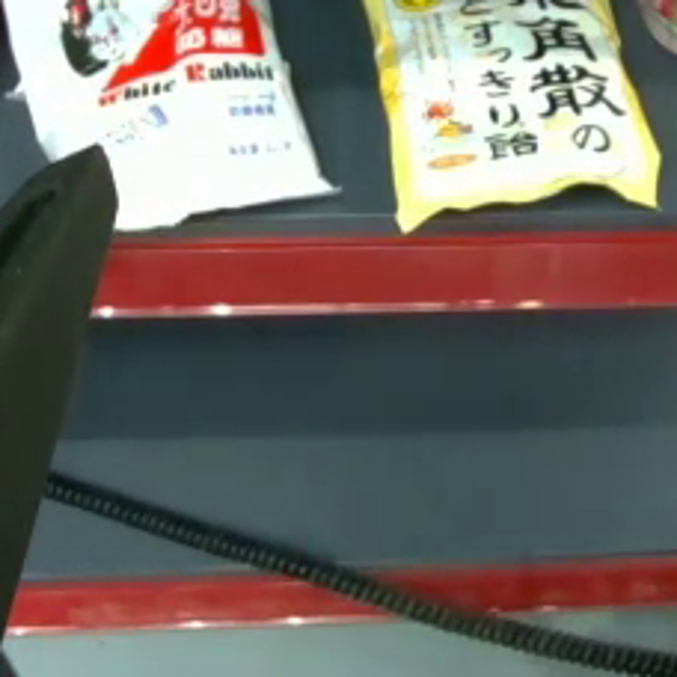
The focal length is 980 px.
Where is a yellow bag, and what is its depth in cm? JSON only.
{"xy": [515, 111], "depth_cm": 46.8}
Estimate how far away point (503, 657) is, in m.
0.786
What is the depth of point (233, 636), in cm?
79.3
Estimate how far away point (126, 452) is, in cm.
78.7
